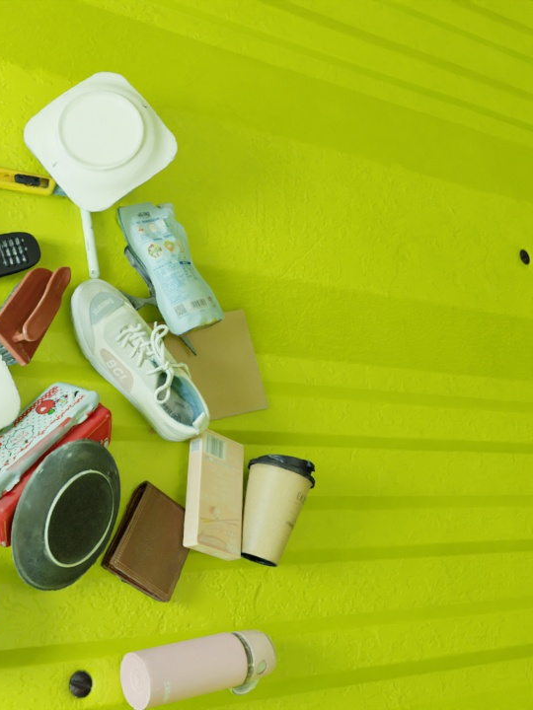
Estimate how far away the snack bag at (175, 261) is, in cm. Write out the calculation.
Edge pixels: (137, 203), (196, 329)
Real size across the view ≈ 18.7 cm
Size in the image = sqrt((196 - 137)^2 + (329 - 203)^2) = 139 px
Focal length ≈ 910 px
Distance from the camera = focal length * real size / size in the image = 910 * 18.7 / 139 = 122.4 cm
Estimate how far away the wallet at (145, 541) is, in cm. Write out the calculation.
Edge pixels: (172, 499), (133, 587)
Real size across the view ≈ 12.0 cm
Size in the image = sqrt((172 - 133)^2 + (587 - 499)^2) = 96 px
Distance from the camera = focal length * real size / size in the image = 910 * 12.0 / 96 = 113.8 cm
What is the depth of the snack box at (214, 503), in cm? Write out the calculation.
Edge pixels: (216, 433), (211, 556)
Real size across the view ≈ 16.0 cm
Size in the image = sqrt((216 - 211)^2 + (556 - 433)^2) = 123 px
Distance from the camera = focal length * real size / size in the image = 910 * 16.0 / 123 = 118.4 cm
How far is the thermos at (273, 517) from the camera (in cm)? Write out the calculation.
Edge pixels: (284, 454), (269, 566)
Real size across the view ≈ 14.9 cm
Size in the image = sqrt((284 - 269)^2 + (566 - 454)^2) = 113 px
Distance from the camera = focal length * real size / size in the image = 910 * 14.9 / 113 = 120.0 cm
